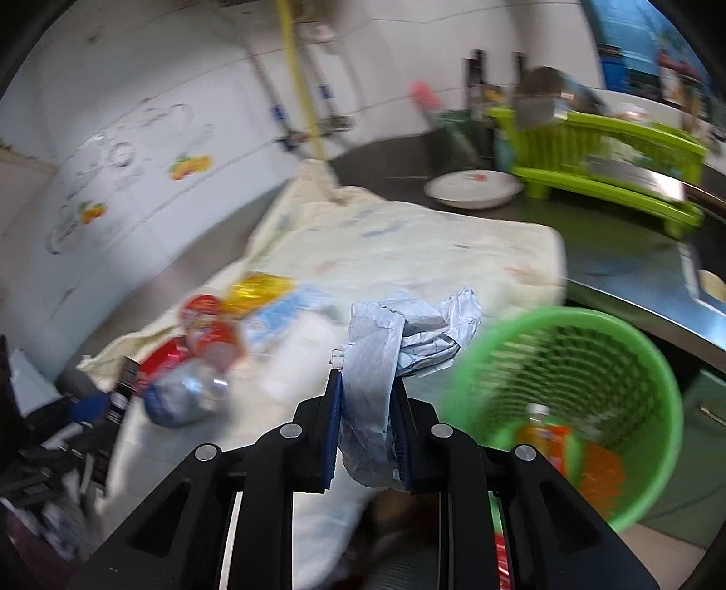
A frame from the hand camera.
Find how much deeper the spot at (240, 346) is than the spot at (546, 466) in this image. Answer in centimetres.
28.3 cm
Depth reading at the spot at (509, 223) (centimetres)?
35.3 cm
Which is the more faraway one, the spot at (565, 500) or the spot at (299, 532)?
the spot at (299, 532)
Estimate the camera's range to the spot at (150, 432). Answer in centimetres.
28.2 cm
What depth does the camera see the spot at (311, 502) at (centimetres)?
19.2 cm
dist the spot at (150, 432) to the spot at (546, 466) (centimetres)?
43.7 cm
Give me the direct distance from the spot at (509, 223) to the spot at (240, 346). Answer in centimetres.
41.1 cm
